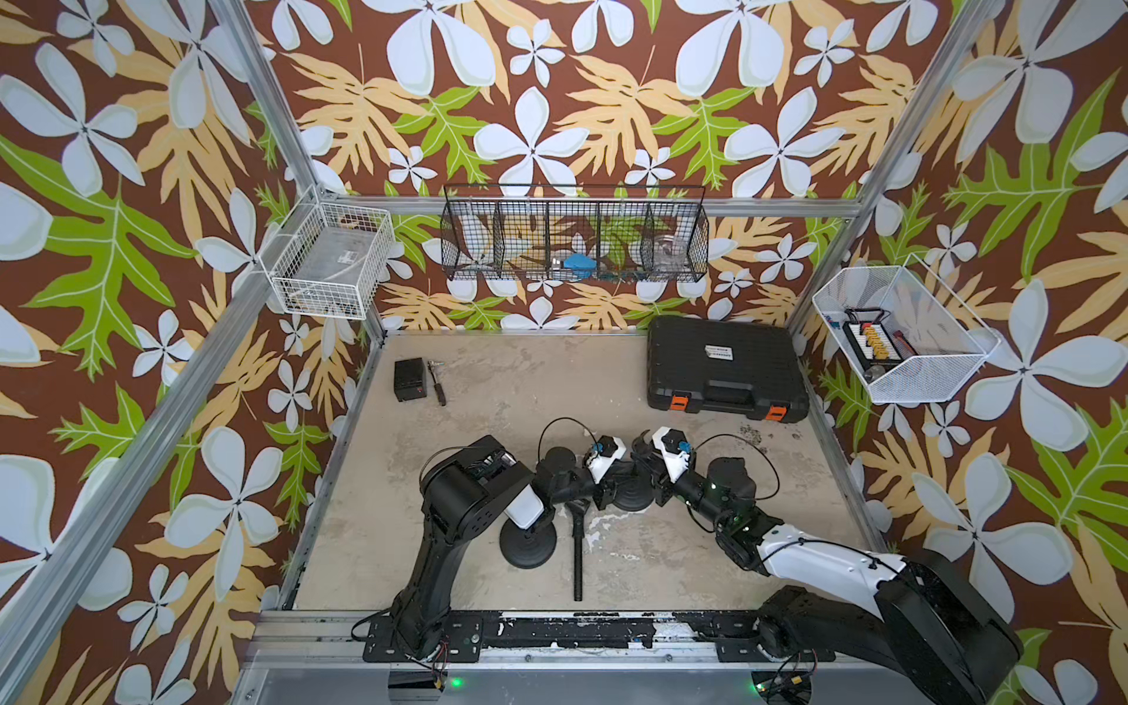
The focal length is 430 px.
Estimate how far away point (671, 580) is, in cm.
82.8
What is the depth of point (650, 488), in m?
0.787
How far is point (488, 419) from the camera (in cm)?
105.4
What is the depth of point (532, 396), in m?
1.096
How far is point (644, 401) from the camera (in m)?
1.075
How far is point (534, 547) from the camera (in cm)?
84.5
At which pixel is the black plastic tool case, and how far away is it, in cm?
(718, 362), 107.6 cm
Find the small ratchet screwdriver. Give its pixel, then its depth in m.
(432, 365), 1.135 m
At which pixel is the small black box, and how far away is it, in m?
(409, 380), 1.077 m
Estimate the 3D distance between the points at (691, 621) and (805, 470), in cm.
43.3
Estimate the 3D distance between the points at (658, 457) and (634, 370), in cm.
39.6
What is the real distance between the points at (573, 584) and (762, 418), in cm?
58.9
